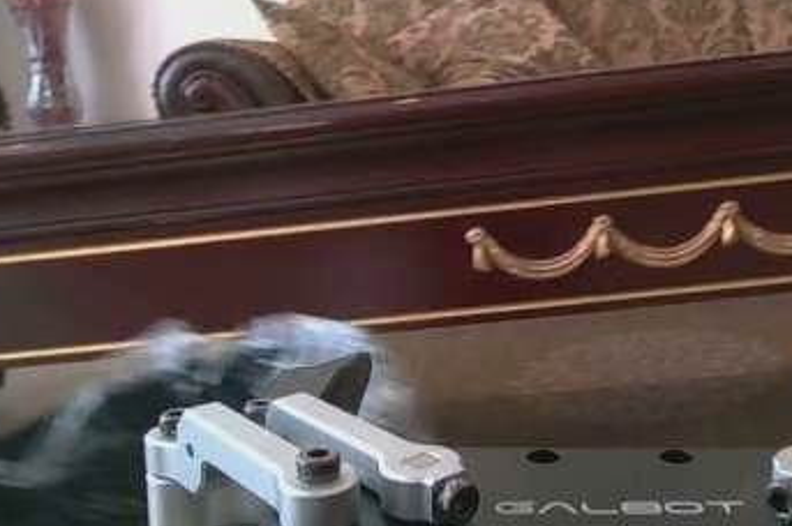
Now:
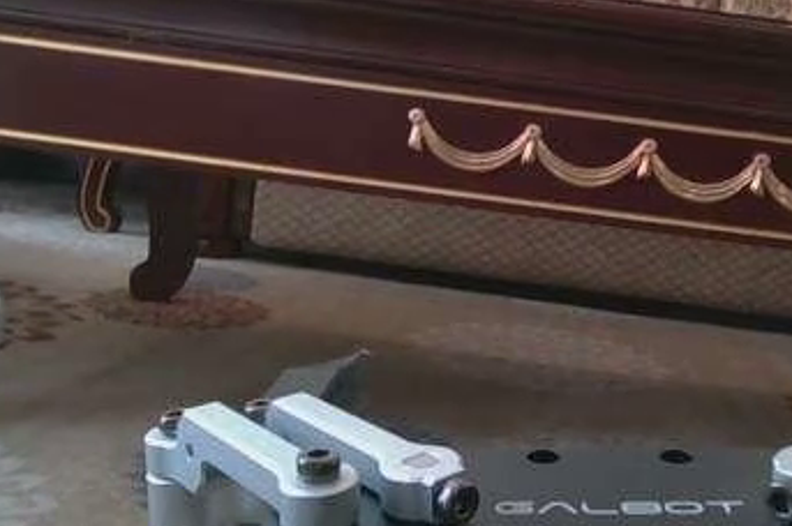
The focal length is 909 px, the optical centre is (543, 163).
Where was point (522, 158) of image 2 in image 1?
[598, 252]
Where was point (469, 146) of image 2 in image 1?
[539, 254]
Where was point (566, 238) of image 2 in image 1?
hidden
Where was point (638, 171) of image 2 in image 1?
[724, 237]
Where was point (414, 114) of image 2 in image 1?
[472, 234]
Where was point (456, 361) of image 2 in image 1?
[565, 404]
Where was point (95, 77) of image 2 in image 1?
[137, 274]
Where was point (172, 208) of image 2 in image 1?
hidden
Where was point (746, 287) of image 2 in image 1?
out of view
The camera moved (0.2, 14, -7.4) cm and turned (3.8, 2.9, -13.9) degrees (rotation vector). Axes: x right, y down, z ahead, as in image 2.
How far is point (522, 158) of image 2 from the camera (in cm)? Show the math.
Same point in image 1: (598, 252)
Lens distortion: small
Corrected for the turn = (598, 252) rotated by (-3.8, -2.9, 13.9) degrees = (522, 318)
Shift in y = 318 - 158 = 160 px
Pixels from centre = 318 - 163 = 155 px
Depth = (focal length * move down - pixels from centre * move ahead) / shift = (909 * 14 - 155 * (-7.4)) / 160 = (12726 - (-1147)) / 160 = 13873 / 160 = 86.7 cm
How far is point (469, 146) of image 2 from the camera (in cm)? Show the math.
Same point in image 1: (539, 254)
Lens distortion: small
Corrected for the turn = (539, 254) rotated by (-3.8, -2.9, 13.9) degrees = (464, 306)
Shift in y = 306 - 146 = 160 px
Pixels from centre = 306 - 163 = 143 px
Depth = (focal length * move down - pixels from centre * move ahead) / shift = (909 * 14 - 143 * (-7.4)) / 160 = (12726 - (-1058.2)) / 160 = 13784.2 / 160 = 86.2 cm
